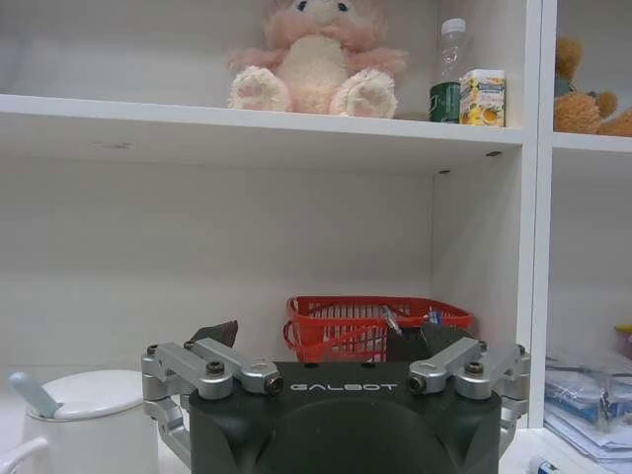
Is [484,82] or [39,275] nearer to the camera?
[484,82]

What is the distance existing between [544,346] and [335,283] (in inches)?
12.39

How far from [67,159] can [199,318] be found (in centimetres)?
32.6

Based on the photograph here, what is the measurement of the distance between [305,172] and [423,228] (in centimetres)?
22.5

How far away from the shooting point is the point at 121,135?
1.468 feet

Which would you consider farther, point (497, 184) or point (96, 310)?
point (96, 310)

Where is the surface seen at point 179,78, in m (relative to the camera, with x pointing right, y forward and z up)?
(-0.212, 0.621, 0.262)

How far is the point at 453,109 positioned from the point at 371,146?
14.3 cm

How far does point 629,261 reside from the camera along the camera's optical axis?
28.54 inches

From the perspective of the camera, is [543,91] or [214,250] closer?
[543,91]

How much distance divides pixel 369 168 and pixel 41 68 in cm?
53.4

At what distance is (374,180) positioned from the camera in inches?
26.01

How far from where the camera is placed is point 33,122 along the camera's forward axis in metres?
0.41

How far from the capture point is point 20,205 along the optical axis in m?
0.60

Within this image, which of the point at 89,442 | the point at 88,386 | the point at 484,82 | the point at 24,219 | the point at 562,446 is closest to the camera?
the point at 89,442

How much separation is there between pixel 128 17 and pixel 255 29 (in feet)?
0.66

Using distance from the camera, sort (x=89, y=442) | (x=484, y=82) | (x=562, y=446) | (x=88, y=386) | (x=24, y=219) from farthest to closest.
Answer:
(x=24, y=219) → (x=484, y=82) → (x=562, y=446) → (x=88, y=386) → (x=89, y=442)

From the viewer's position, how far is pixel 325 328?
469 mm

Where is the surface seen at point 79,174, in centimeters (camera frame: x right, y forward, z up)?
(-36.4, 60.6, 10.4)

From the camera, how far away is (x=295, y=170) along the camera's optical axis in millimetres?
642

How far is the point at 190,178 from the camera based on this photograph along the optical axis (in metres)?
0.62

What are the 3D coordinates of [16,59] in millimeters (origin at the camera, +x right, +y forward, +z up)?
(-454, 593, 279)

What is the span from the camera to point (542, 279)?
17.43 inches
